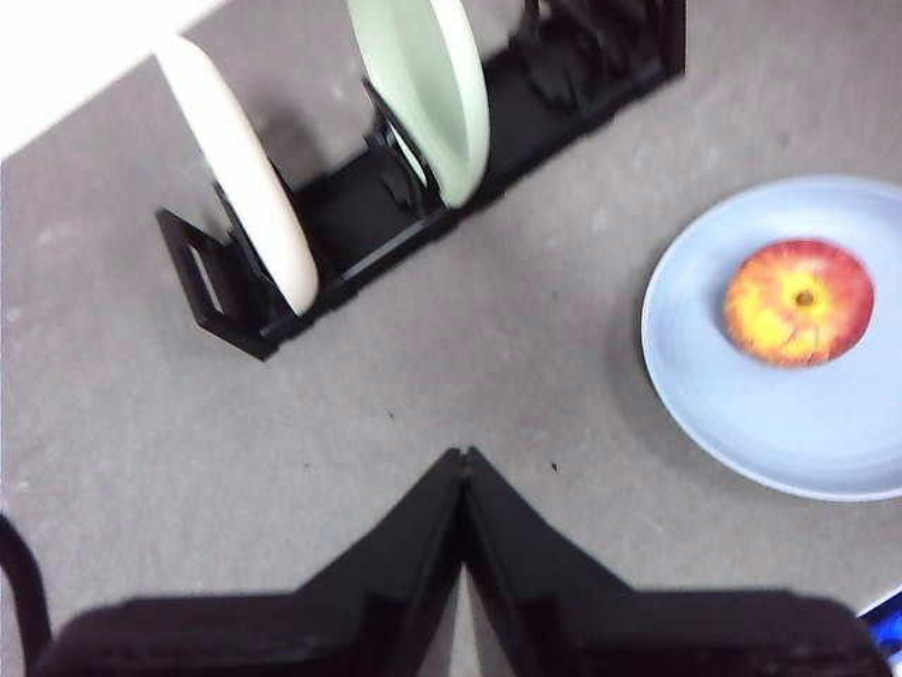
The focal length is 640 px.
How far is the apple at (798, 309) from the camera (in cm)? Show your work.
Physical span ~ 7.3 cm
Endpoints: (798, 240), (798, 366)
Apparent span = 366 - 240 = 126 px
Distance = focal length * physical span / apparent span = 640 * 7.3 / 126 = 37.1 cm
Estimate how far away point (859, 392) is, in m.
0.37
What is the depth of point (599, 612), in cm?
5.4
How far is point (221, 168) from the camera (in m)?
0.35
